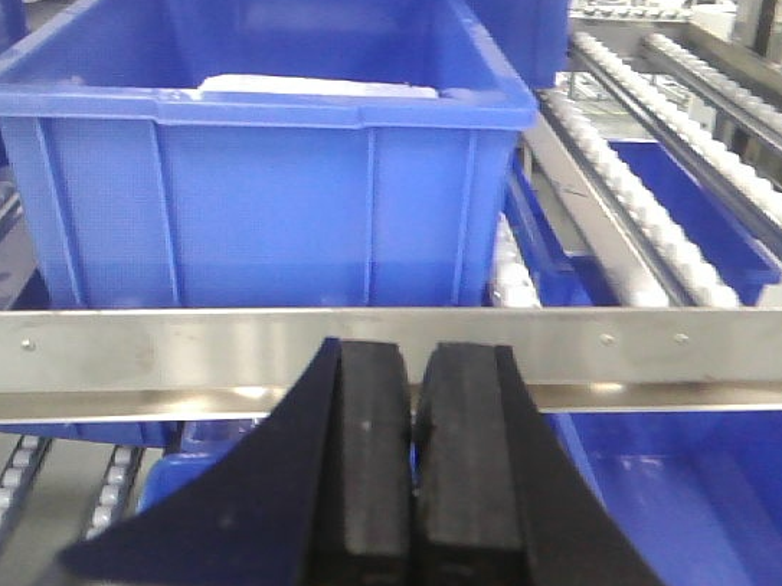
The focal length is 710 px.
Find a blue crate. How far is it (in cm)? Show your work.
Position in the image: (254, 137)
Opposite edges: (2, 133), (519, 133)
Apparent size = 519 - 2 = 517 px
True size: about 32.3 cm
Distance = focal length * true size / apparent size = 710 * 32.3 / 517 = 44.4 cm
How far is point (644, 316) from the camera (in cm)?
51.9
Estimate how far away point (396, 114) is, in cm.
43.6
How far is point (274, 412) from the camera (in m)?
0.09
